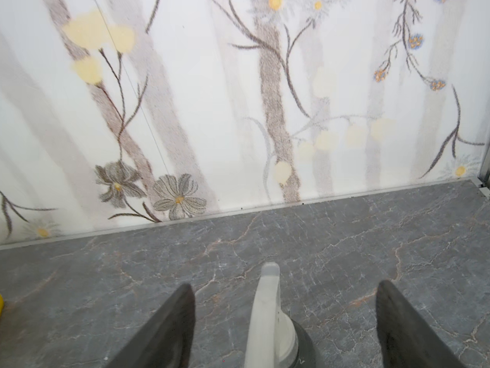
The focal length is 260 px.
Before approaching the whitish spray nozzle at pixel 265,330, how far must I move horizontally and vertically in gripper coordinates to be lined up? Left: 0.008 m; down: 0.054 m.
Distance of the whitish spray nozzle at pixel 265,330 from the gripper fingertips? About 0.059 m.
